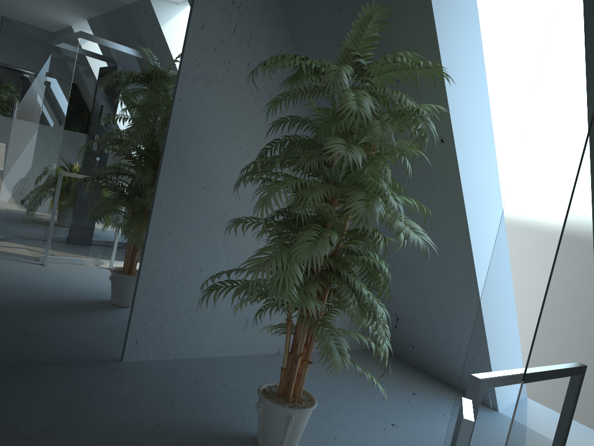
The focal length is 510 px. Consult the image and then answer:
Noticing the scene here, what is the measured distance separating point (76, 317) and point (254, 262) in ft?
4.52

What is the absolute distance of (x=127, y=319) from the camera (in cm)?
297

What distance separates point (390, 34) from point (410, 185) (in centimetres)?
89

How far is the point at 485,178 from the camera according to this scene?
2.88 meters

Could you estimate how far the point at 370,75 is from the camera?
2.30 metres

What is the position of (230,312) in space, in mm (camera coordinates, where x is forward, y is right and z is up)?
(3375, -440, -584)

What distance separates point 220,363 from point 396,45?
7.09ft

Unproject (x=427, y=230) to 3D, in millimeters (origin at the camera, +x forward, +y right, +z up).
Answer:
(3154, 798, -44)

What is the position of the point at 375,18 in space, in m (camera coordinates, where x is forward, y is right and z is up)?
(2.08, 0.32, 0.83)

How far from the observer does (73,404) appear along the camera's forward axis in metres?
2.40

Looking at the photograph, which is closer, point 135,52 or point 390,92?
point 390,92

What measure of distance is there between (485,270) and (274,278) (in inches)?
65.0

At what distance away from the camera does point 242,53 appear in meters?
3.06

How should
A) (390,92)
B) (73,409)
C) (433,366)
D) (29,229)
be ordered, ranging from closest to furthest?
(390,92) < (73,409) < (29,229) < (433,366)

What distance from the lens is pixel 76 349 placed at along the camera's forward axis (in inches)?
111

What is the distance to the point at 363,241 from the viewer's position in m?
2.63

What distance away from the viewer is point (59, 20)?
96.7 inches

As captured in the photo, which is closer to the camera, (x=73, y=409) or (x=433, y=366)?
(x=73, y=409)

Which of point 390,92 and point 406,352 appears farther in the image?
point 406,352

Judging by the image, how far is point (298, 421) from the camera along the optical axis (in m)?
2.29

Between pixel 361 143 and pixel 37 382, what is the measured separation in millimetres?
1952

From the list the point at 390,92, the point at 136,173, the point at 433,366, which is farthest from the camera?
the point at 433,366

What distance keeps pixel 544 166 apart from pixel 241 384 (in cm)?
268
